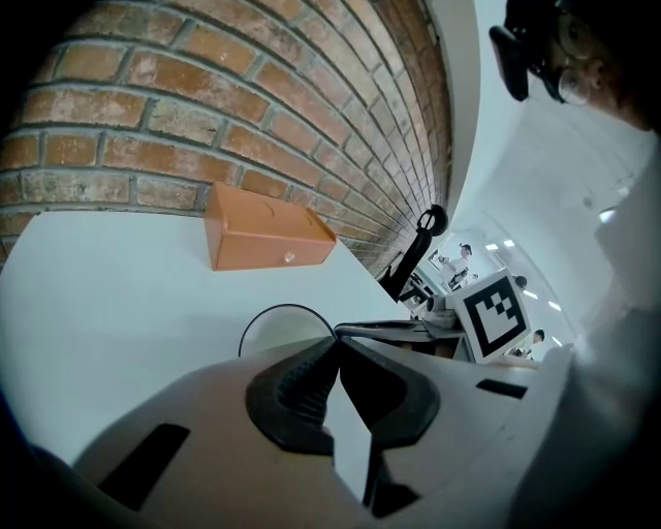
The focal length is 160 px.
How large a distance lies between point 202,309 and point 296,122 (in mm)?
332

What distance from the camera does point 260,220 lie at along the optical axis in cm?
23.2

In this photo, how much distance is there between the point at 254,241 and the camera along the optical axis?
0.20 m

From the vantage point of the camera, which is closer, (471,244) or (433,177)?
(433,177)

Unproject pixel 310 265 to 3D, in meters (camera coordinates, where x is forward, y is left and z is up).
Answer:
(0.348, 0.052, -0.005)

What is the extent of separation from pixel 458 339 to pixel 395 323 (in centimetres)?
7.7

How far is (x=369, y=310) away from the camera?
0.36m

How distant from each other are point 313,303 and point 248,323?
119 mm

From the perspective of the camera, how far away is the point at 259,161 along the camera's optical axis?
24.2cm

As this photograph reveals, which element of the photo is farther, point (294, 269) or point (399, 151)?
point (399, 151)

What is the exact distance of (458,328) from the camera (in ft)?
0.36

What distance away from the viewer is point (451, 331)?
10.7 centimetres

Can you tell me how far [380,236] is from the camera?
890 millimetres

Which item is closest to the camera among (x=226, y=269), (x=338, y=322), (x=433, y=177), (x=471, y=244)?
(x=226, y=269)

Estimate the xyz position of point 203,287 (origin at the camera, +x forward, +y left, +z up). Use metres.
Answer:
(0.167, 0.167, -0.032)

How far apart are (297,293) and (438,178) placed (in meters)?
1.04

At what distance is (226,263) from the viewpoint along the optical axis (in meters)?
0.20

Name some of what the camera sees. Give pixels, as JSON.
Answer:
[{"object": "brick wall", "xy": [239, 93]}]
